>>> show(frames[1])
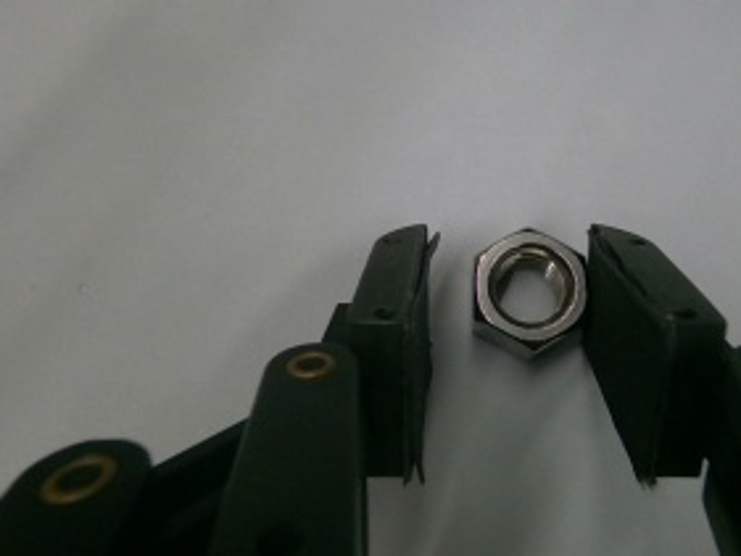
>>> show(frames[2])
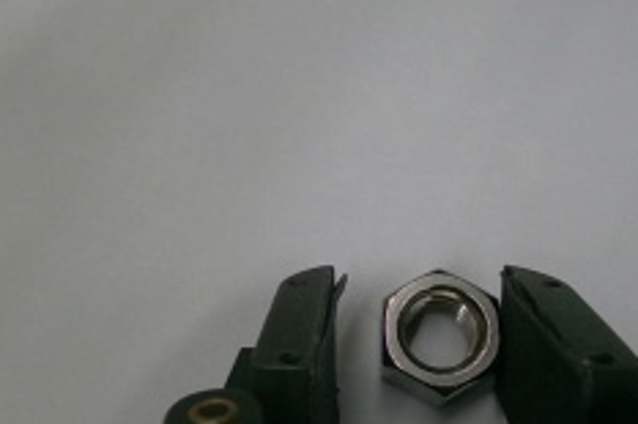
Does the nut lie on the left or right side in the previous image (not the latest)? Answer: Right.
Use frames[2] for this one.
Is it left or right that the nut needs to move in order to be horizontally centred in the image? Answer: Left.
